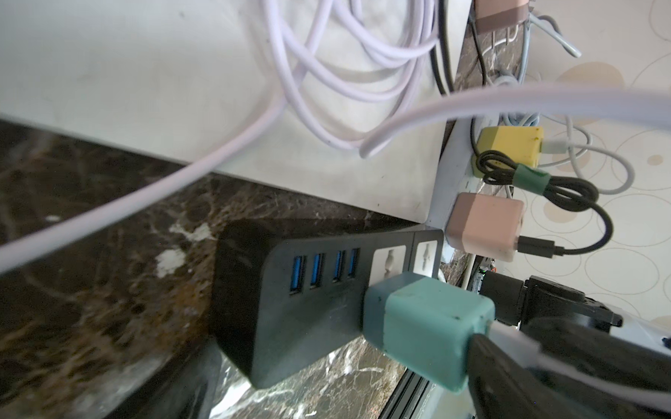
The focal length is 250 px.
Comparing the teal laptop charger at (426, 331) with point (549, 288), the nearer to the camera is the teal laptop charger at (426, 331).
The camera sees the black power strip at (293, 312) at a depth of 3.5 in.
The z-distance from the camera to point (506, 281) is 14.7 in.
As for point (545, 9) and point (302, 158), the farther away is point (545, 9).
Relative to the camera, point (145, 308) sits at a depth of 3.2 in.
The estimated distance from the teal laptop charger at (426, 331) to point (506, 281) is 14.0 in.
